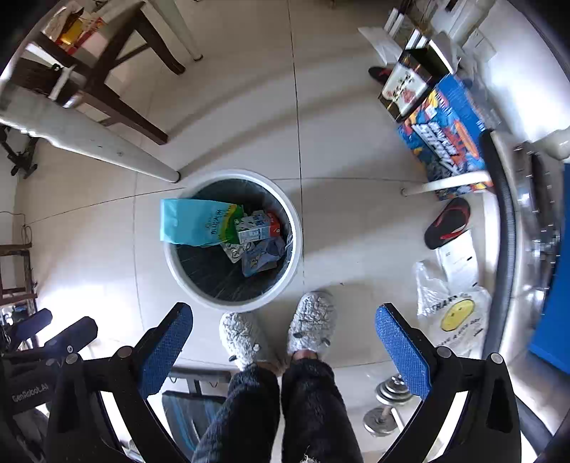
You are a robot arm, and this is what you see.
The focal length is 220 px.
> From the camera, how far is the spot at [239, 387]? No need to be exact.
Around 44 cm.
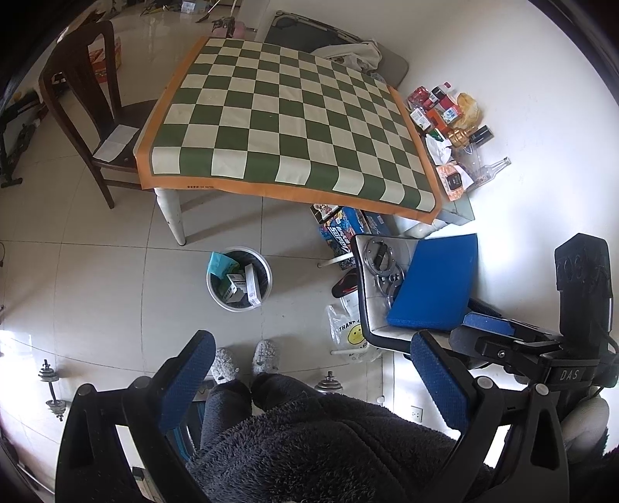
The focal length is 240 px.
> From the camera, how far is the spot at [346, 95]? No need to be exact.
Around 69 cm.
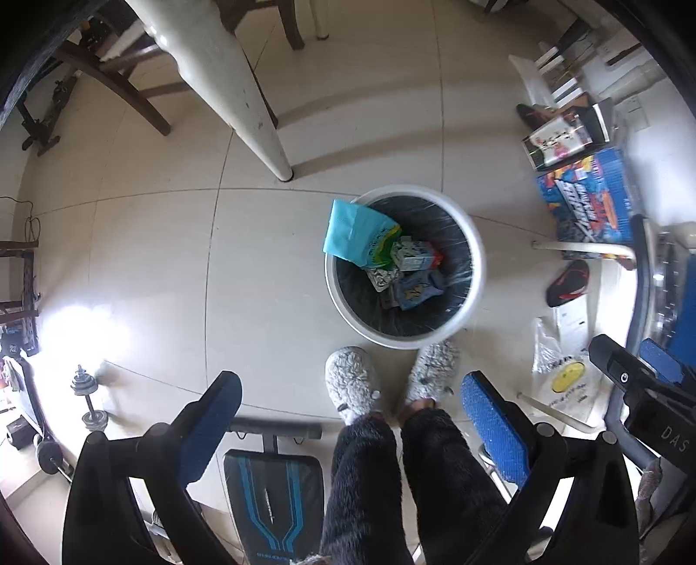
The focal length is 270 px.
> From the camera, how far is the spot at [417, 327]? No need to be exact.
Around 44 cm.
